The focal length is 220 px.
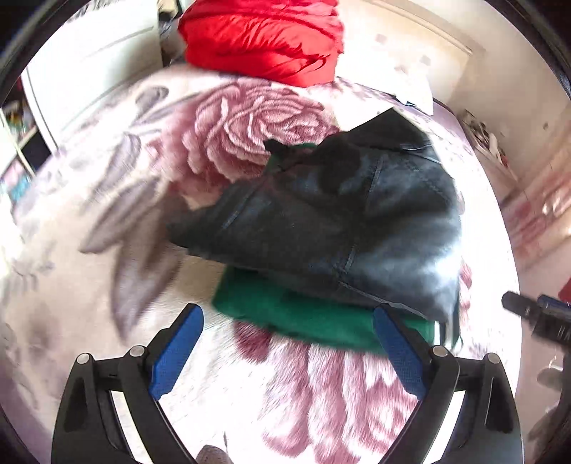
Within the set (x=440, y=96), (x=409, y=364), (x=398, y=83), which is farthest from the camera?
(x=440, y=96)

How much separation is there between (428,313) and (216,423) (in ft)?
0.807

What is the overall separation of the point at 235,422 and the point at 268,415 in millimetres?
37

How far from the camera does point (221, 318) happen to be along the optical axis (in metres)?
0.212

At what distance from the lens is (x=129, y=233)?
22.8 centimetres

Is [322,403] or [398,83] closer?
[322,403]

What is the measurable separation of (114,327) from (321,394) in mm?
243

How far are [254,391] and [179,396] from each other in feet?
0.268

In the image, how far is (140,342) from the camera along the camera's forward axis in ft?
0.577

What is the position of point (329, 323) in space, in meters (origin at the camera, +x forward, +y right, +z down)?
(0.188, 0.040, 0.075)

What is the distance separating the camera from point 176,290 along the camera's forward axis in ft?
0.696

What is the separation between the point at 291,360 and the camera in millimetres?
205

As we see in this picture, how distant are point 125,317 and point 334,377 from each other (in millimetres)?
242

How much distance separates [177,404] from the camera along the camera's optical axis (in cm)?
16.0

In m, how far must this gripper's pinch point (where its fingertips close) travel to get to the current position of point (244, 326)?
0.108

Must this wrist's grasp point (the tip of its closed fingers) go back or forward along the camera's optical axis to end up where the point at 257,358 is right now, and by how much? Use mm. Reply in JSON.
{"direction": "forward", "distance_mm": 70}

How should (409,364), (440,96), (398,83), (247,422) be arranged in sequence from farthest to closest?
(440,96) > (398,83) > (247,422) > (409,364)

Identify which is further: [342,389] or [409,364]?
[342,389]

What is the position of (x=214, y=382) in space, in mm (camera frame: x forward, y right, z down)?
(181, -74, 143)

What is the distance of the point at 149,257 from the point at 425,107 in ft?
3.478

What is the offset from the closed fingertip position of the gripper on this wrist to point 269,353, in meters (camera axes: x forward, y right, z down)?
(0.074, -0.017, 0.081)

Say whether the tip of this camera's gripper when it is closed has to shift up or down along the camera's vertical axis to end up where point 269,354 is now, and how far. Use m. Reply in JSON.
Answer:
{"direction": "down", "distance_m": 0.082}

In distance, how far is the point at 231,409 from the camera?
0.170 meters

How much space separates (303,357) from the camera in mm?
208

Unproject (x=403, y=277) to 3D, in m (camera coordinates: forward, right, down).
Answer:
(0.170, 0.103, 0.031)

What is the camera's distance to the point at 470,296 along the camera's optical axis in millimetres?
285

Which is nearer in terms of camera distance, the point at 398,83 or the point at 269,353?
the point at 269,353
